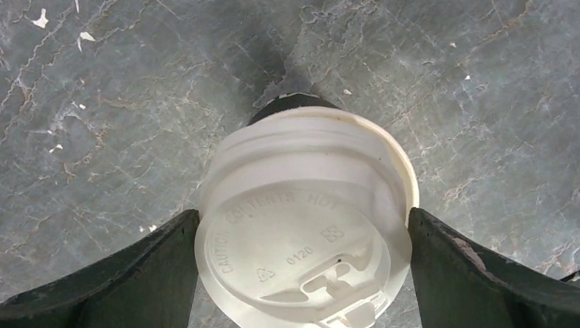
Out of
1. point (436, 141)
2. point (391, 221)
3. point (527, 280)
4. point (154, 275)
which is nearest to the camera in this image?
point (527, 280)

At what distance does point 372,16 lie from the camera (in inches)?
9.61

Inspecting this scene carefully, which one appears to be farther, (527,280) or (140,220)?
(140,220)

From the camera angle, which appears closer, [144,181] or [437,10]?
[437,10]

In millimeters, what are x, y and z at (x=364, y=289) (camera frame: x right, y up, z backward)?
(26, -43, -137)

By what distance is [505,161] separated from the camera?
280 mm

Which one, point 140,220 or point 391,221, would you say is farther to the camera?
point 140,220

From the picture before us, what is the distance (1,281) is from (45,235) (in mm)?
52

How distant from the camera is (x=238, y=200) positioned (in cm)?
12.4

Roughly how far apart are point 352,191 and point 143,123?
0.180m

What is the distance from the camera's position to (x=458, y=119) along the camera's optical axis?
10.56 inches

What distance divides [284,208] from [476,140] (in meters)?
0.201

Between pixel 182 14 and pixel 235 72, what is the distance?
44mm

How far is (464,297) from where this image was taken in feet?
0.302

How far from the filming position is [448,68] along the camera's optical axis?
25.7 cm

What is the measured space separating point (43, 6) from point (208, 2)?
9.2 cm

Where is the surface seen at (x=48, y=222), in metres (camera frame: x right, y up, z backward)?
(-0.164, -0.040, -0.281)

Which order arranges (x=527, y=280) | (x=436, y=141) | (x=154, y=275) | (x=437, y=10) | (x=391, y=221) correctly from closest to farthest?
(x=527, y=280) → (x=154, y=275) → (x=391, y=221) → (x=437, y=10) → (x=436, y=141)

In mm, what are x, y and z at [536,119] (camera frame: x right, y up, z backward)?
(170, 31, -271)

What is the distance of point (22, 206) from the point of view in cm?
27.6

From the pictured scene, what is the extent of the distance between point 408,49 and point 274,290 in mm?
180

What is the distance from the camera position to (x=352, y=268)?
0.133m

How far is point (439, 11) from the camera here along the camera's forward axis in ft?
0.802
